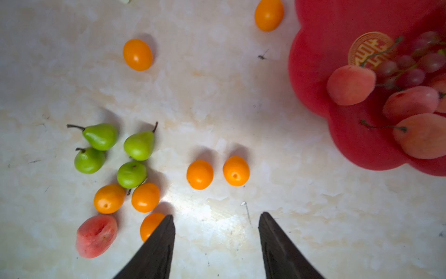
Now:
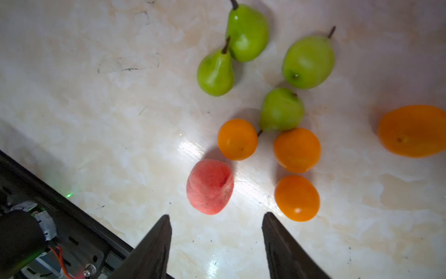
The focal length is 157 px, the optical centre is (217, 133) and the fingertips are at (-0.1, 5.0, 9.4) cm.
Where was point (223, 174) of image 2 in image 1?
[98, 225]
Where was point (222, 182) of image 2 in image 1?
[97, 232]
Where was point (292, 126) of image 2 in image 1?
[137, 184]
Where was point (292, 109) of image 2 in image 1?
[130, 176]
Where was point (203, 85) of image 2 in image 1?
[79, 169]
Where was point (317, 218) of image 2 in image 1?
[181, 238]
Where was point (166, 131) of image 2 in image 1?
[67, 201]
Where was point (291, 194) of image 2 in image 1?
[144, 227]
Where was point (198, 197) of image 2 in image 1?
[79, 247]
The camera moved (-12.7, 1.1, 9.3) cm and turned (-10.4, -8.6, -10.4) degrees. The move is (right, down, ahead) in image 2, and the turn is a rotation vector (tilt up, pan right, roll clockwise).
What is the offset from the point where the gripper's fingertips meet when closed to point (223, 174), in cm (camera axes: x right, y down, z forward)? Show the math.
Match in image 1: (98, 225)
Lens distortion: small
Without the rotation = (98, 225) rotated by (10.4, 8.6, 10.4) degrees = (128, 167)
Disparity in x = 128 - 223 = -95 px
Pixels from centre = 128 - 217 = -89 px
Depth = (focal length · move right - pixels from centre · move ahead) / disparity = (157 · (-12.7) - (-89) · 9.3) / (-95) = (-1993.9 - (-827.7)) / (-95) = -1166.2 / (-95) = 12.3 cm
Right of the camera ≈ 0.5 cm
Down from the camera ≈ 3.0 cm
From the fingertips = (right, down, depth) - fingertips = (0.5, 3.0, 12.3) - (-0.1, 5.0, 9.4) = (0.6, -2.0, 2.9) cm
Is that point where the fingertips would close? no
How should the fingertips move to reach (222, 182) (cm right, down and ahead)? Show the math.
Match in image 1: (97, 232)
Lens distortion: small
Without the rotation = (97, 232) rotated by (10.4, 8.6, 10.4) degrees = (127, 172)
Disparity in x = 127 - 222 = -95 px
Pixels from centre = 127 - 217 = -90 px
Depth = (focal length · move right - pixels from centre · move ahead) / disparity = (157 · (-12.7) - (-90) · 9.3) / (-95) = (-1993.9 - (-837)) / (-95) = -1156.9 / (-95) = 12.2 cm
Right of the camera ≈ 0.4 cm
Down from the camera ≈ 3.6 cm
From the fingertips = (right, down, depth) - fingertips = (0.4, 3.6, 12.2) - (-0.1, 5.0, 9.4) = (0.5, -1.4, 2.8) cm
Is that point where the fingertips would close? no
